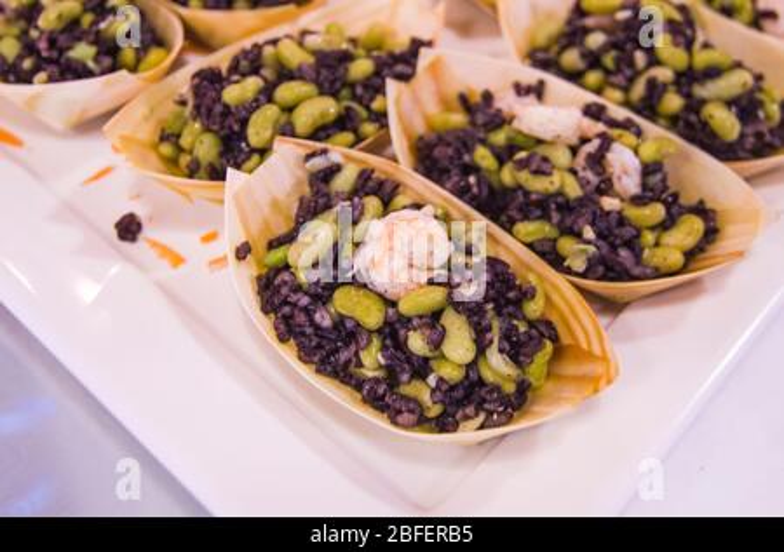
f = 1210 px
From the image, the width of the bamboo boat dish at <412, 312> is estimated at 53 mm.
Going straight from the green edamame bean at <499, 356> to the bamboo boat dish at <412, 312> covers 22 mm.
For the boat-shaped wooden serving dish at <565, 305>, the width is 55 mm.
